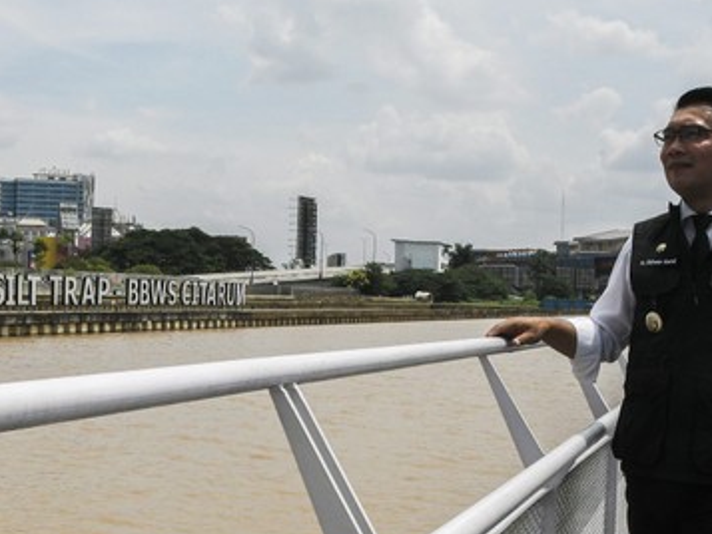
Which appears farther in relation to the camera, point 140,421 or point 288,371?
point 140,421

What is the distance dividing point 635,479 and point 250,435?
1036 centimetres

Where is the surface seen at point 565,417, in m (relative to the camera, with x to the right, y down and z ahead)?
(2.36, 1.70, 13.00)

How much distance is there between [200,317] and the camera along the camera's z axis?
6069 cm

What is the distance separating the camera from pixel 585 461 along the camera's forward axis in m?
3.12

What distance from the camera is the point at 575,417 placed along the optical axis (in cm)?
1304

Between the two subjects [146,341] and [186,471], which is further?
[146,341]

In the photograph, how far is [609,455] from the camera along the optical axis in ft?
12.0

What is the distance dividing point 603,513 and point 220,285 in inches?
2557

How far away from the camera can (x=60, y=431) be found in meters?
12.5

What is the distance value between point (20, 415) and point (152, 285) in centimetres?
6134

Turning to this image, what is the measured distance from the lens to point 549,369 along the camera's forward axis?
6.52 m

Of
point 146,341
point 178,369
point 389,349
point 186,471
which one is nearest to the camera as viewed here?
point 178,369

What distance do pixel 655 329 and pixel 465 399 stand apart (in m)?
13.7

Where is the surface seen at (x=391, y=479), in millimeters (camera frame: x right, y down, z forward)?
(335, 2006, 10753)

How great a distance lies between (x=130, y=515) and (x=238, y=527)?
109 centimetres

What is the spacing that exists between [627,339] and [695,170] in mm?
565

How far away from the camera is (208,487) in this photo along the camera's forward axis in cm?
990

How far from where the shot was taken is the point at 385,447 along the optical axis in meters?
12.2

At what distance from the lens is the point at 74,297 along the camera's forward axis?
53.4 meters

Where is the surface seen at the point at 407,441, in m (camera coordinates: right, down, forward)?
(0.56, 1.91, 12.47)

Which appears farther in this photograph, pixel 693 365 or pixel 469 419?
pixel 469 419

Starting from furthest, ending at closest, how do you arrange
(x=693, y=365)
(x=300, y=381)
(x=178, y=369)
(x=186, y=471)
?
(x=186, y=471) → (x=693, y=365) → (x=300, y=381) → (x=178, y=369)
